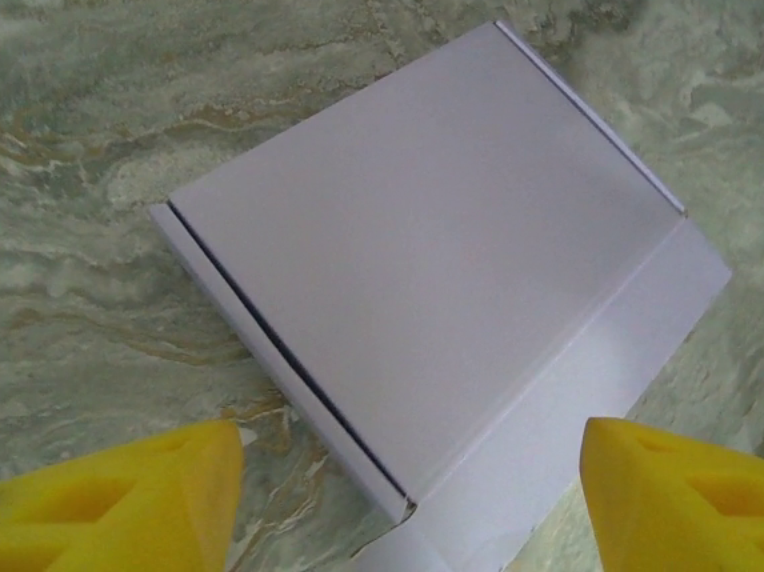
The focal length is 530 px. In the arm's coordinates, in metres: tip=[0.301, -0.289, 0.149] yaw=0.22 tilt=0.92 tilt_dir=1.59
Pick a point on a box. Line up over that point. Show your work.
Box: pixel (459, 275)
Spot straight below the gripper: (339, 475)
Gap right in the picture ≈ 0.043 m
Gap up in the picture ≈ 0.076 m
Picture right, in the arm's axes = (cos(yaw), sin(yaw)) = (cos(0.22), sin(0.22)) = (0.976, 0.218)
Picture up, in the arm's axes = (-sin(yaw), cos(yaw)) = (-0.218, 0.976)
Move = gap right × picture right + gap up × picture up = 0.043 × (0.976, 0.218) + 0.076 × (-0.218, 0.976) = (0.025, 0.084) m
Goal = tip + move = (0.301, -0.289) + (0.025, 0.084) = (0.326, -0.205) m
Length of the move = √(0.025² + 0.084²) = 0.088 m
Lined up to begin with (within 0.02 m)? 0.088 ≥ 0.02, so no
